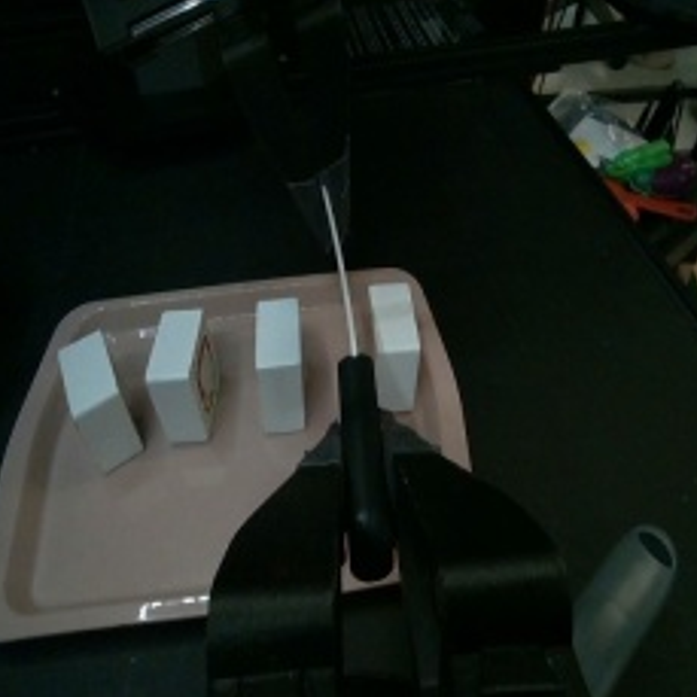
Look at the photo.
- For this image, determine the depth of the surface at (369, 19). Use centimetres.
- That's 53.1 cm.
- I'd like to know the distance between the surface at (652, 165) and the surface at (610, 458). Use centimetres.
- Around 54.8 cm.
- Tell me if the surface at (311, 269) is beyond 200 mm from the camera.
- yep
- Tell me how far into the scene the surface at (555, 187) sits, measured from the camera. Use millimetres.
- Estimated at 360 mm.
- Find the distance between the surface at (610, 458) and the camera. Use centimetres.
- Roughly 23.9 cm from the viewpoint.
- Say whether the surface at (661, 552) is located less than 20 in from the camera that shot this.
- yep
